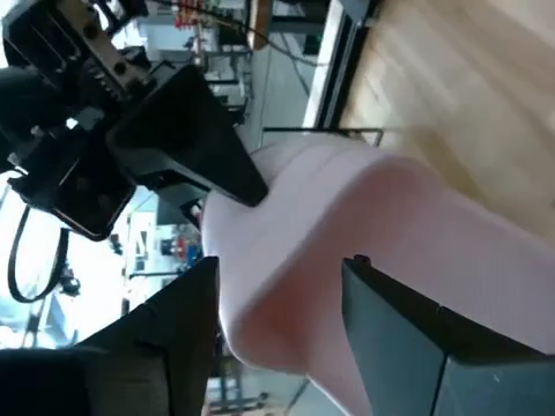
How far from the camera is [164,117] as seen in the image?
0.181 metres

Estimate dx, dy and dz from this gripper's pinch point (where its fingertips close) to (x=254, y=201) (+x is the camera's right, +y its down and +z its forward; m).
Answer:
(-0.013, -0.023, 0.055)

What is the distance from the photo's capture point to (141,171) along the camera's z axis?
0.201m

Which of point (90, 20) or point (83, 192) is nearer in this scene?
point (90, 20)

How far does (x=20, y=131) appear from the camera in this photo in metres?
0.189

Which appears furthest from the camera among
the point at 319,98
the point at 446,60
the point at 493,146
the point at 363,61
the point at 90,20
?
the point at 319,98

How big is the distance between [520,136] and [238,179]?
0.284 m

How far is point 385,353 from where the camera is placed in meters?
0.081

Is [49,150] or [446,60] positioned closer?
[49,150]

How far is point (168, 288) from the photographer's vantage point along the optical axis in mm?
80

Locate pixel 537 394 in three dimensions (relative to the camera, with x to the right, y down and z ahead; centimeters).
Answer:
(3.1, 2.2, 4.6)

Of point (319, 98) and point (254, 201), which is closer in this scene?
point (254, 201)

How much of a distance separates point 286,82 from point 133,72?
4.479 meters

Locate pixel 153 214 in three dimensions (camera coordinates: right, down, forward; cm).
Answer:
(-158.5, 8.1, 466.0)

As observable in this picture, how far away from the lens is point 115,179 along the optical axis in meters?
0.217

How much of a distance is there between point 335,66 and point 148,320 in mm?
686

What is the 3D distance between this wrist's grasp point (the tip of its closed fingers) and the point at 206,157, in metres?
0.088

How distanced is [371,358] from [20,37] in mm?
194

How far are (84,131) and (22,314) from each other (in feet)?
11.971

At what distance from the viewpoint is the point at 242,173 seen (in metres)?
0.169

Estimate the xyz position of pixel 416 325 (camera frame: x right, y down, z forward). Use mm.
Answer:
(25, 21, 69)

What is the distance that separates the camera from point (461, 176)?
406 mm

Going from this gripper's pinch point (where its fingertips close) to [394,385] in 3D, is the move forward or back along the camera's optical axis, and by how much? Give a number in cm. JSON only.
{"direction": "back", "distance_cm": 3.2}

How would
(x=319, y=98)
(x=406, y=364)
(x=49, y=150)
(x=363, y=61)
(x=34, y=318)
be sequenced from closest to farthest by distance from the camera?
(x=406, y=364), (x=49, y=150), (x=363, y=61), (x=319, y=98), (x=34, y=318)

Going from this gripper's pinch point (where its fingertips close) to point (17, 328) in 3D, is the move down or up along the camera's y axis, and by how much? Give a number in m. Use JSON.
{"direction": "down", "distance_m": 1.018}

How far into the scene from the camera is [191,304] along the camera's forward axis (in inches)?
2.92

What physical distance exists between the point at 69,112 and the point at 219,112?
8.9cm
